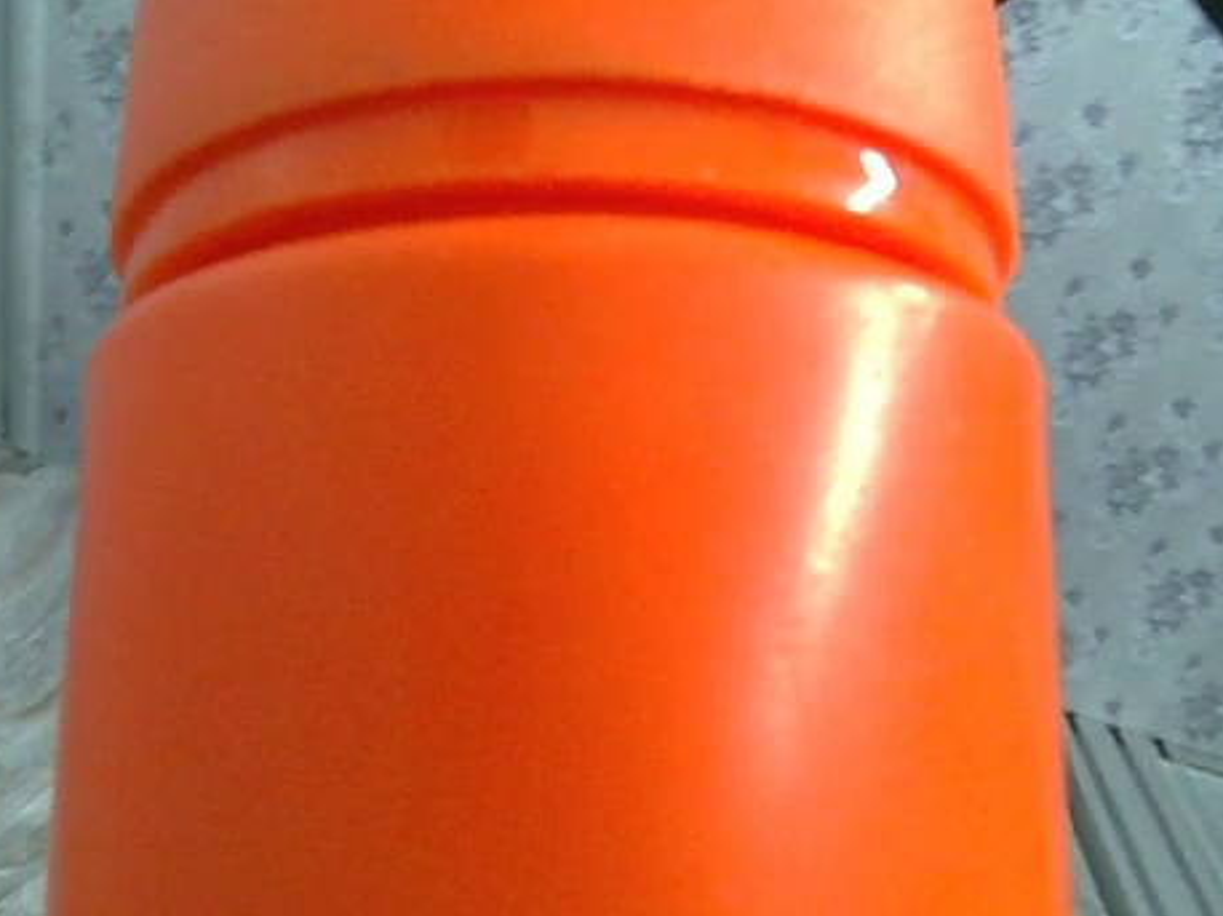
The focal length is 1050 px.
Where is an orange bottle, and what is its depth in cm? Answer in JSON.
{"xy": [562, 770], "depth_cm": 4.5}
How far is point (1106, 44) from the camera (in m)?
0.513
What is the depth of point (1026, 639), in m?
0.056
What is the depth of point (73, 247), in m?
0.657
